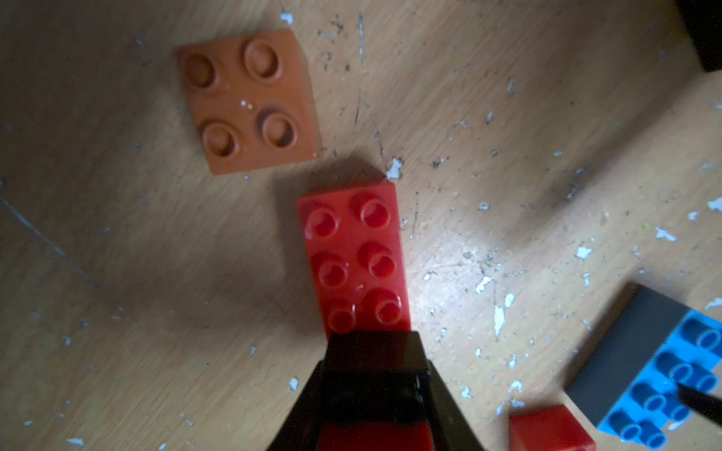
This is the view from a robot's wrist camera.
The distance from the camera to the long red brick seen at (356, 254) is 8.4 cm.
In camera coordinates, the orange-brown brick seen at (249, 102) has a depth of 6.9 cm.
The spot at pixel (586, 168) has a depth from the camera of 9.9 cm.
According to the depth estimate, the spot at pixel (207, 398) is 11.4 cm from the camera.
